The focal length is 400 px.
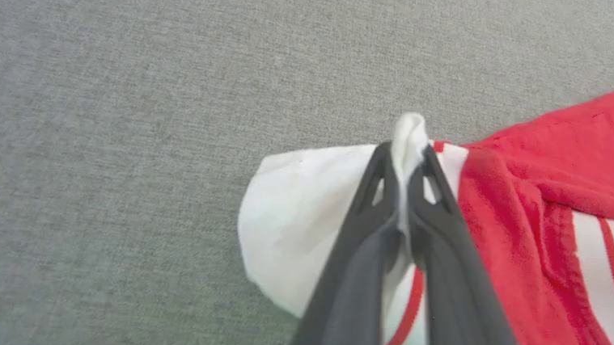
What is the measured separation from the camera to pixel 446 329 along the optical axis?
0.062m

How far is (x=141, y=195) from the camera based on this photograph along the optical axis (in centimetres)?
15.8

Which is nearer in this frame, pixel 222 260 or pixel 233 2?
pixel 222 260

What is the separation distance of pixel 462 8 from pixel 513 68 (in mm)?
51

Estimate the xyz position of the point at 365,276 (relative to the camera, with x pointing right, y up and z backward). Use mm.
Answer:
(10, -18, -69)

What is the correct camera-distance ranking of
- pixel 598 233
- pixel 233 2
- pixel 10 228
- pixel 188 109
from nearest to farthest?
pixel 598 233, pixel 10 228, pixel 188 109, pixel 233 2

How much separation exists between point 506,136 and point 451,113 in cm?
2.9

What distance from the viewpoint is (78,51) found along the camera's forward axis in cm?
18.0

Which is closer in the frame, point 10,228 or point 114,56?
point 10,228

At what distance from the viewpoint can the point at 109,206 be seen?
0.511ft

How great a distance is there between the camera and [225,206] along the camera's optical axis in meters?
0.159

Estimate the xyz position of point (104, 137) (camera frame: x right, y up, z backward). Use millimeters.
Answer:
(-76, 14, -166)

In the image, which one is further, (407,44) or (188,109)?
(407,44)

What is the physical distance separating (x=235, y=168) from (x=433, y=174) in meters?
0.094

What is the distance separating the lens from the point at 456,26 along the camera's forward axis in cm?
21.4

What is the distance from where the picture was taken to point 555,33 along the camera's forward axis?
0.225 meters

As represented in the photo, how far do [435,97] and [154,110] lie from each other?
127 mm

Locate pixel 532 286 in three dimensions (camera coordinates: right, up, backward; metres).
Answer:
(0.076, -0.039, -0.125)

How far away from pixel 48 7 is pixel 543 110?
0.247 m

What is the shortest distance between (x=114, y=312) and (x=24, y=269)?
3.2 cm

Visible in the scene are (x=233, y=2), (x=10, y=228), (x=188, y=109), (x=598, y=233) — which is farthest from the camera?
(x=233, y=2)

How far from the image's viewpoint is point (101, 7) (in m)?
0.192

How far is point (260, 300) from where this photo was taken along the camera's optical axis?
14.8 cm
